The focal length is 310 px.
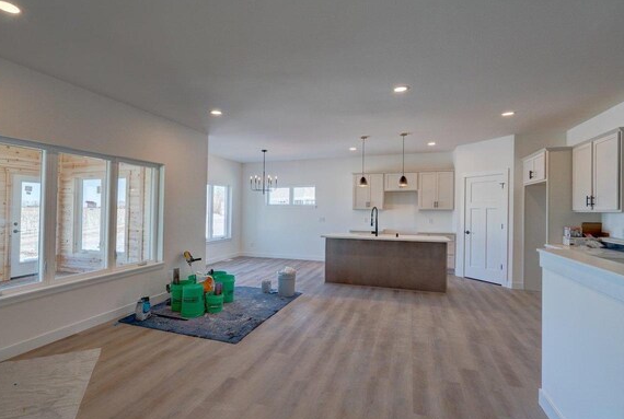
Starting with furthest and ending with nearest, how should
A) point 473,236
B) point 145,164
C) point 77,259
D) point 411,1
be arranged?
point 473,236
point 145,164
point 77,259
point 411,1

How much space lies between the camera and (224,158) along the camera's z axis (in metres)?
8.47

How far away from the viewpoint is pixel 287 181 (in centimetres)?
898

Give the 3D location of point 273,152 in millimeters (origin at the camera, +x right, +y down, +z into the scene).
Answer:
(-955, -1377, 7599)

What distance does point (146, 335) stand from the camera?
340 cm

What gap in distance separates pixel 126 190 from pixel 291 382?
3404mm

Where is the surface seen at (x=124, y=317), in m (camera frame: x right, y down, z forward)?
(-2.40, 1.39, 3.91)

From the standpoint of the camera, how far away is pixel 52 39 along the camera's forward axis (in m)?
2.50

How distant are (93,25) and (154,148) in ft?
7.60

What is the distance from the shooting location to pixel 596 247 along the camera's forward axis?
433 centimetres

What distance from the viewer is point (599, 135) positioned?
13.9 feet

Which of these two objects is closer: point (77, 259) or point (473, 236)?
point (77, 259)

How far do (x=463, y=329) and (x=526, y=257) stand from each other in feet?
9.30

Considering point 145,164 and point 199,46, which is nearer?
point 199,46

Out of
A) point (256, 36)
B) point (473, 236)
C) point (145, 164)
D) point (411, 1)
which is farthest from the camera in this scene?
point (473, 236)

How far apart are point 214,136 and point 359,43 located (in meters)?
3.96

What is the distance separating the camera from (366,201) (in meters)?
7.92

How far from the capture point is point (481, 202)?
21.1 ft

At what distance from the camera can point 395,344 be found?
334cm

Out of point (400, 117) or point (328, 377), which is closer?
point (328, 377)

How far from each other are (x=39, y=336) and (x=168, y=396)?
1831mm

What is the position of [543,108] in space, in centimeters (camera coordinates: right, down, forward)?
(308, -134, 434)

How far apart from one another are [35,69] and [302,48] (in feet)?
8.72
